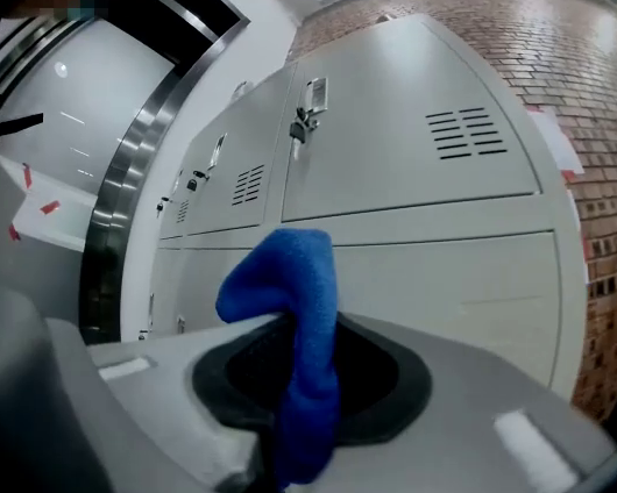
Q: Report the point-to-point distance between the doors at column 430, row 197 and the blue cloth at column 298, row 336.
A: 146mm.
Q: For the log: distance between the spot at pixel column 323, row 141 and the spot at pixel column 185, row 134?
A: 784mm.
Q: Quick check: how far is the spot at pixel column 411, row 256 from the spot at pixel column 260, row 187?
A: 219mm.
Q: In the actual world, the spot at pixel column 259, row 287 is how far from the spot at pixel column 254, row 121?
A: 370mm.
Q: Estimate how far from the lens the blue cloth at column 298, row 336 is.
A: 100mm.
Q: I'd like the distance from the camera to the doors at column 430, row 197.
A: 126mm.
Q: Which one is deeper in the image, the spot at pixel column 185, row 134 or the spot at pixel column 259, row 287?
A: The spot at pixel column 185, row 134.
